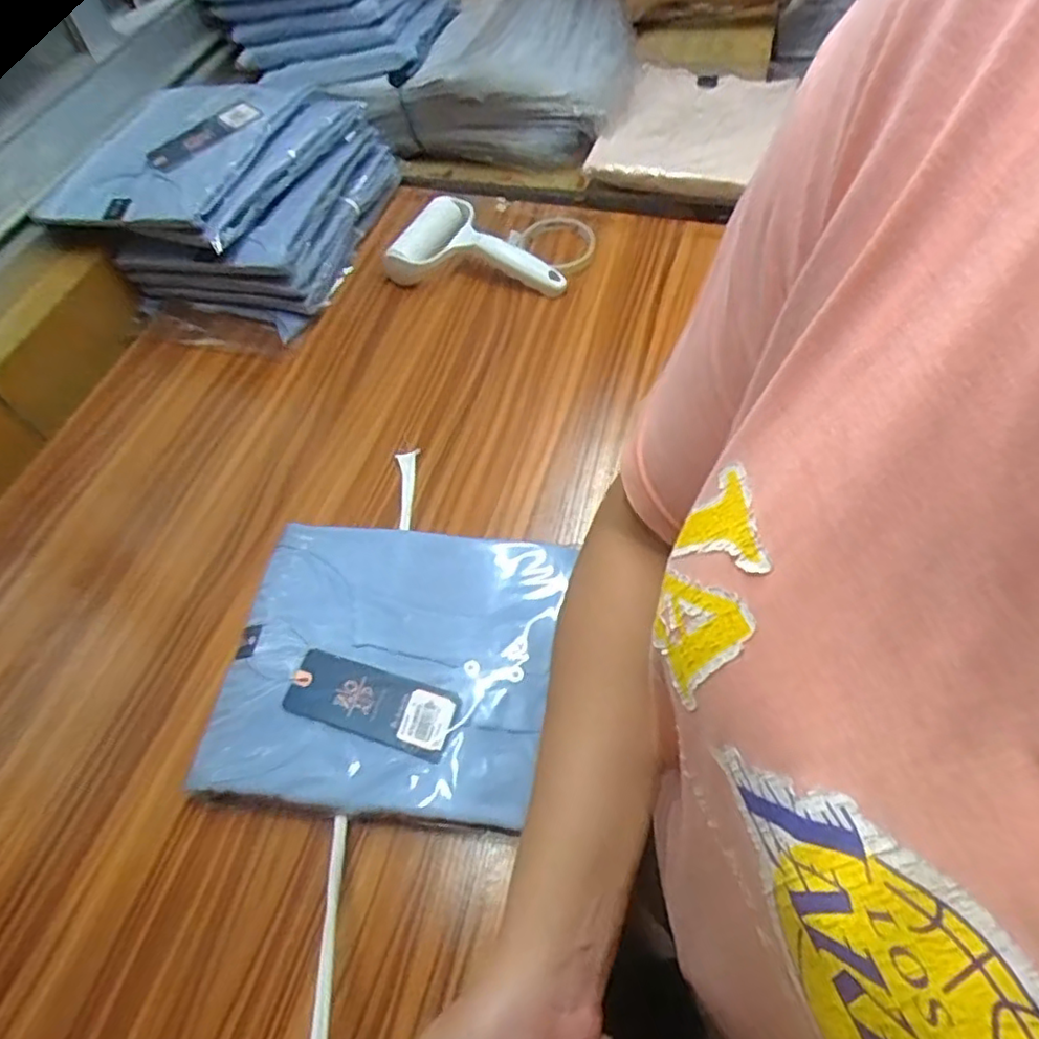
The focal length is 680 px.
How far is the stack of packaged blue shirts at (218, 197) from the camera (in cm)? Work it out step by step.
Edge pixels: (330, 96), (148, 315)
Actual span ≈ 30.3 cm
Span in the image = √((330 - 148)² + (315 - 96)²) = 285 px
Depth = focal length · actual span / span in the image = 680 · 30.3 / 285 = 72.3 cm
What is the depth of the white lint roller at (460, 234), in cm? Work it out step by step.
Edge pixels: (383, 262), (565, 276)
Actual span ≈ 19.7 cm
Span in the image = √((565 - 383)² + (276 - 262)²) = 183 px
Depth = focal length · actual span / span in the image = 680 · 19.7 / 183 = 73.2 cm
